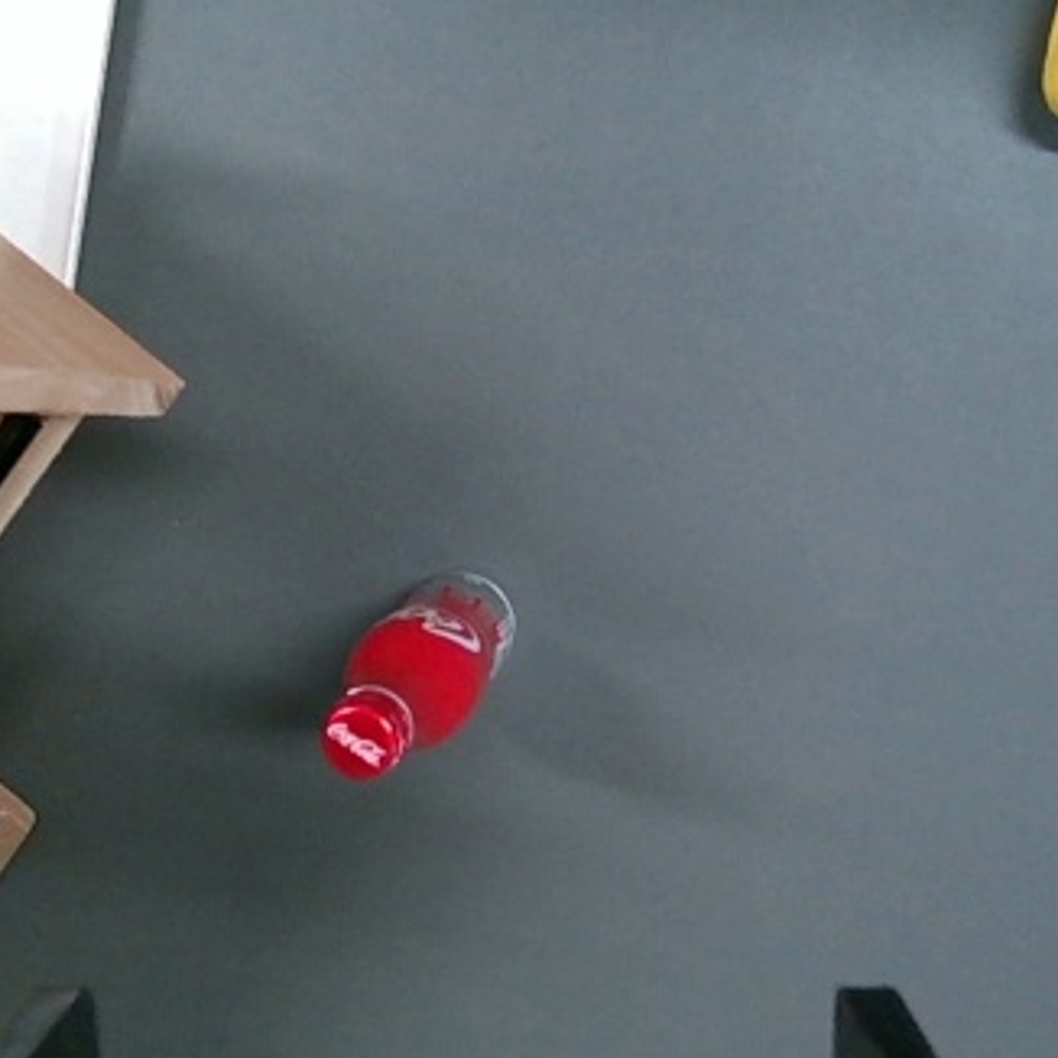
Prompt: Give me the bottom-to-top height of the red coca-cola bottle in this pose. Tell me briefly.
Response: It's 19.2 centimeters tall.

